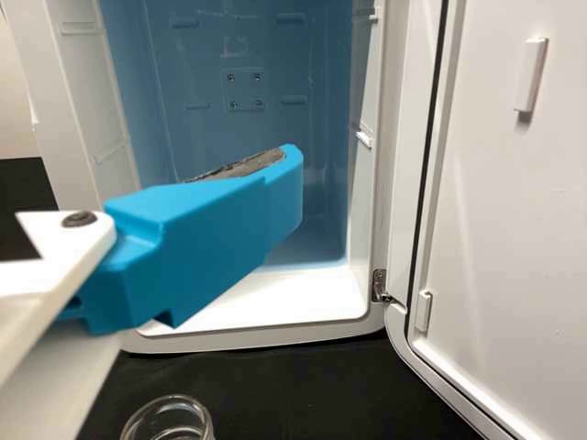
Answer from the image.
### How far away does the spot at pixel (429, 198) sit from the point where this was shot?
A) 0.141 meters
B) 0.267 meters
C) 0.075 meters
B) 0.267 meters

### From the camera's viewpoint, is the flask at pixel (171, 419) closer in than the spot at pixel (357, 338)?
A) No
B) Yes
B) Yes

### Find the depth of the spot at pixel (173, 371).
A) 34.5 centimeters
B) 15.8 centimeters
A) 34.5 centimeters

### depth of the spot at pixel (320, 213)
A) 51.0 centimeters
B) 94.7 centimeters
A) 51.0 centimeters

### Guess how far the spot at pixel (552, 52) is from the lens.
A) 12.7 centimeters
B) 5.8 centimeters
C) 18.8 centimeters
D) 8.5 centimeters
C) 18.8 centimeters

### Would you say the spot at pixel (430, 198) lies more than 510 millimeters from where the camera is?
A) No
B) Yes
A) No

